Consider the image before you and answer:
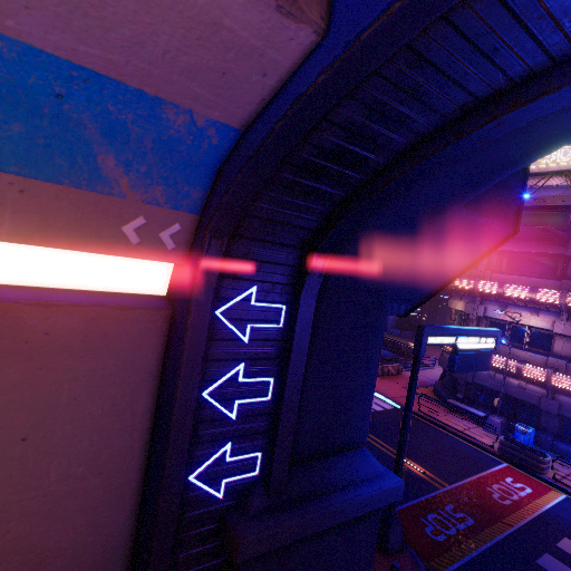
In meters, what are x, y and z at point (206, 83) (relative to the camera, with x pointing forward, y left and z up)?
(3.73, 0.86, 2.20)

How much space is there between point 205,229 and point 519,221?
10.2 meters

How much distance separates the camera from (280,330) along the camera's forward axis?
6.85 m

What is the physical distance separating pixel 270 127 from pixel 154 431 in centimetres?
522

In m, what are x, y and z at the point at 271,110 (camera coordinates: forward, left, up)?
(4.01, 0.17, 2.02)

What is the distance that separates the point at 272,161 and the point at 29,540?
6495 mm

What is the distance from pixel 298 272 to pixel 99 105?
4.17 meters

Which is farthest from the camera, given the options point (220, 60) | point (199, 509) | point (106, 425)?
point (199, 509)

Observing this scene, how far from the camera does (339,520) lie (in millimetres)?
7617

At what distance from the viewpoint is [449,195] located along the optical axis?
6.95 meters

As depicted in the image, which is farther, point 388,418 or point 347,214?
point 388,418

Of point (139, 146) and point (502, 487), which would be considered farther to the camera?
point (502, 487)

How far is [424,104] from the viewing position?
415 cm

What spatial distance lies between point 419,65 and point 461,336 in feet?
37.6

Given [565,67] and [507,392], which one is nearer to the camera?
[565,67]

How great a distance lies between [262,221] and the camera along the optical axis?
19.1 ft

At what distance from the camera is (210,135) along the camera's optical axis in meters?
4.48

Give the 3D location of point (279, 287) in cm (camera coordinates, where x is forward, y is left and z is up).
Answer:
(668, 12, -2)

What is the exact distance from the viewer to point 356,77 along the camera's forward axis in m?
3.33

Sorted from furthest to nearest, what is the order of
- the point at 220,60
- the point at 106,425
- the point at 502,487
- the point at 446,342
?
the point at 502,487
the point at 446,342
the point at 106,425
the point at 220,60

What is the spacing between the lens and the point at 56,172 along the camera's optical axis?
165 inches

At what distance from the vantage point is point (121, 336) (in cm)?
566

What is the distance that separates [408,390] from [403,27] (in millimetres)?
11133
